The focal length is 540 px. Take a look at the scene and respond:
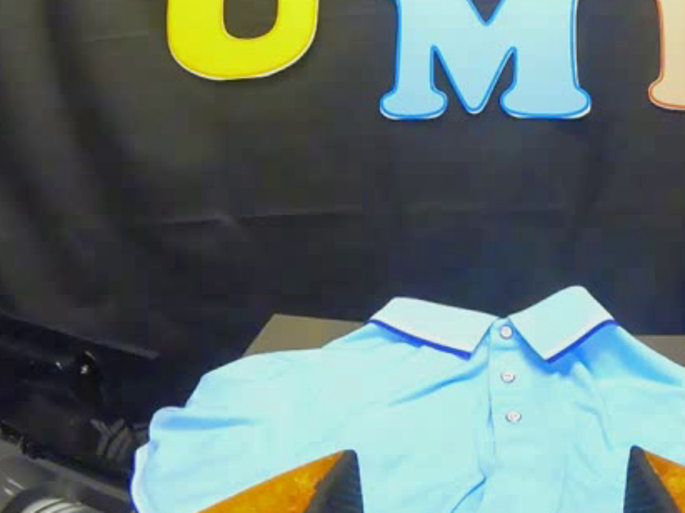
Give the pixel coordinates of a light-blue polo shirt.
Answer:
(495, 462)

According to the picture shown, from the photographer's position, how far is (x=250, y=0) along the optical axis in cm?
82.9

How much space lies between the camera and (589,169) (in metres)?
0.843

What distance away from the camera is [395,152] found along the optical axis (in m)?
0.896

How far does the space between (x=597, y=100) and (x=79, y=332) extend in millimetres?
1106

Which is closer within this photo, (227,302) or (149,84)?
(149,84)

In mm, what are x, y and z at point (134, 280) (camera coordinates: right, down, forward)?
(-412, 55, 985)

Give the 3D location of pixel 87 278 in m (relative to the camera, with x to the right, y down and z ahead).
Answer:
(-0.514, 0.053, 0.969)

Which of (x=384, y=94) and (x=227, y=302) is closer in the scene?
(x=384, y=94)

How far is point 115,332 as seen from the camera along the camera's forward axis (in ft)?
3.311

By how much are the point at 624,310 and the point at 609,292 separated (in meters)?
0.059

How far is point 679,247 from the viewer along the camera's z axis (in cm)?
86.4

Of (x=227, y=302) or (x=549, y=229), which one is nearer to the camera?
(x=549, y=229)

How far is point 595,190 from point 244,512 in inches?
35.31

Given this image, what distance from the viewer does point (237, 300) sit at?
1.009 metres

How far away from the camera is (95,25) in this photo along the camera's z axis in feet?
2.709

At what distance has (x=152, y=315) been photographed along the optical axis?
3.309 feet

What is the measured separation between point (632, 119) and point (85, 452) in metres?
1.043
